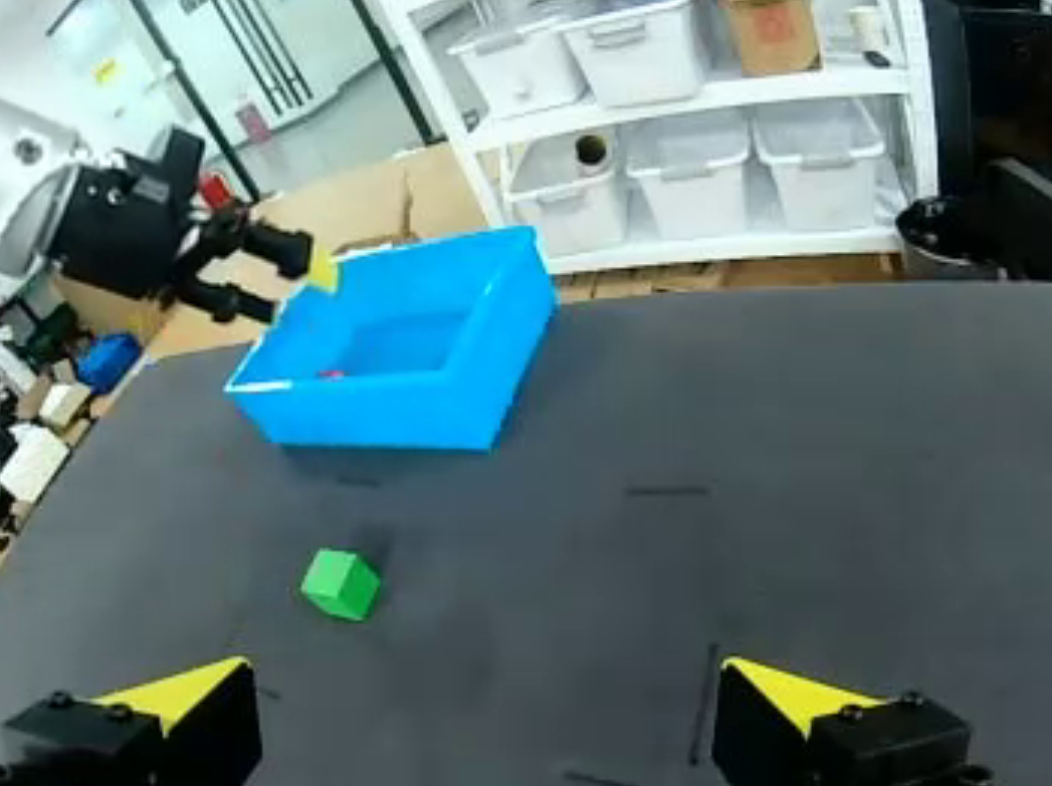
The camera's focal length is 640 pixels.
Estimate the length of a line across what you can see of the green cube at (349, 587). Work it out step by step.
Real size: about 4.7 cm
Edge pixels: (309, 567), (379, 602)
Apparent size = sqrt((379 - 309)^2 + (602 - 567)^2) = 78 px
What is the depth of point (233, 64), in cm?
320.1
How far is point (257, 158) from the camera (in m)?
3.71
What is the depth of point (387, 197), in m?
2.87
